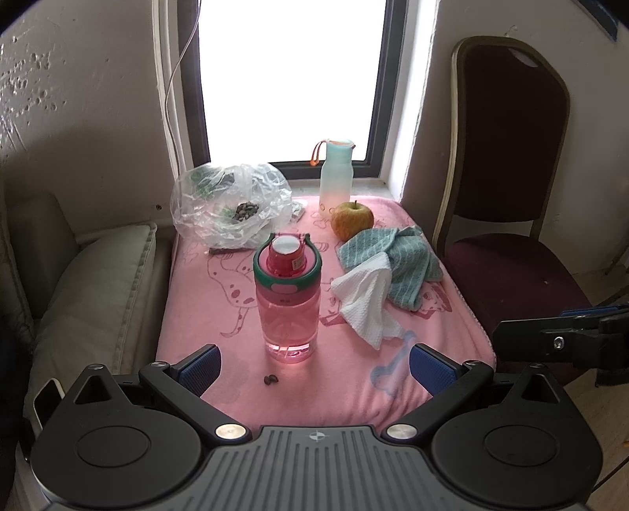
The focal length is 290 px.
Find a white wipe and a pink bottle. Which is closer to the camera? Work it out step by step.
White wipe: pixel (368, 305), depth ≈ 39.3 cm
Pink bottle: pixel (286, 299), depth ≈ 27.7 cm
Comparison: 27.7 < 39.3
Closer: pink bottle
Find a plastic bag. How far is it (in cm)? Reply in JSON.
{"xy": [232, 204], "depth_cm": 47.2}
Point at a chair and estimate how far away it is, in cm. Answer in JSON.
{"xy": [511, 165], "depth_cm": 54.6}
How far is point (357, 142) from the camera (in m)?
0.72
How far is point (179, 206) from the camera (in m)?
0.44
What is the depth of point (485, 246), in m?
0.59
